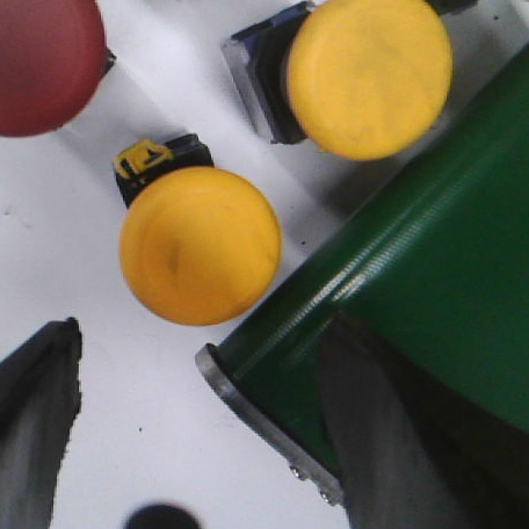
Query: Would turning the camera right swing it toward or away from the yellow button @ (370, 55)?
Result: toward
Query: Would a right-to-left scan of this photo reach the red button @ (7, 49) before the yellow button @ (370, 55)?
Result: no
